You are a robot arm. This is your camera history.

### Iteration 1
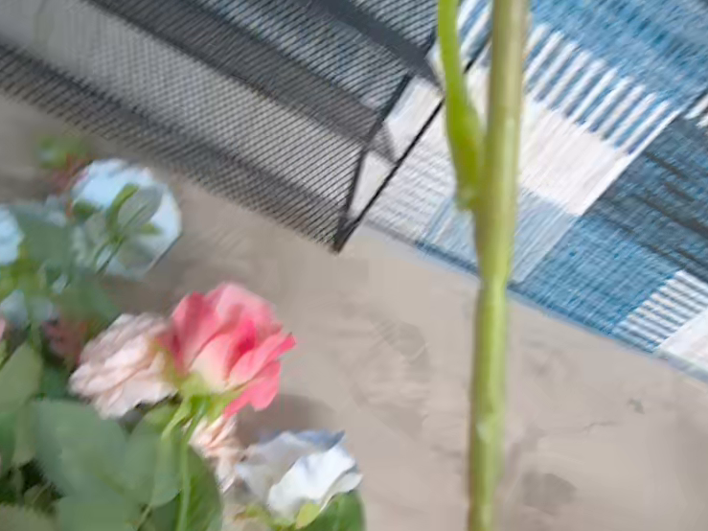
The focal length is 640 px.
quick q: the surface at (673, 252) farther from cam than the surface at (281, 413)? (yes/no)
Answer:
Yes

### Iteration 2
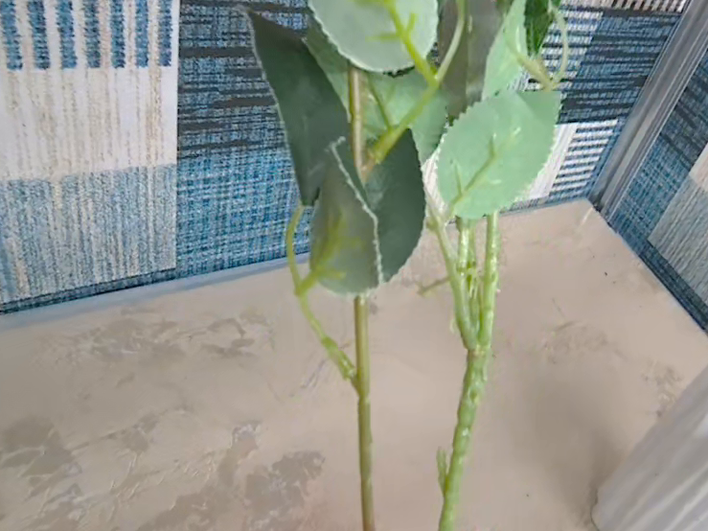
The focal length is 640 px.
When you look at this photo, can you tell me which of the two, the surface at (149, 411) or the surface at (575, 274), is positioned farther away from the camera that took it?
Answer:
The surface at (575, 274)
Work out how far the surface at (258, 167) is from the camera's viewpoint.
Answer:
599 mm
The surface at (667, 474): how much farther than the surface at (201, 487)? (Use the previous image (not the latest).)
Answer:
236 mm
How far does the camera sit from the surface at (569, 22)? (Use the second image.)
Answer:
627 mm
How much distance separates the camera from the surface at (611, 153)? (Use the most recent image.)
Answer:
815 mm
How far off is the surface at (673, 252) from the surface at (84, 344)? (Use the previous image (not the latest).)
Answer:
545 mm
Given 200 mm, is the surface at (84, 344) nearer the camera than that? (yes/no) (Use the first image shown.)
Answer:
No
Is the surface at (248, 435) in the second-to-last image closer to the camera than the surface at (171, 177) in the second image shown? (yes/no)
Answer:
Yes
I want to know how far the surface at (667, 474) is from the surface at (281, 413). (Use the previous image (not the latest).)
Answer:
410 mm
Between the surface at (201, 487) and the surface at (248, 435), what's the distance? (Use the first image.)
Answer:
91 mm
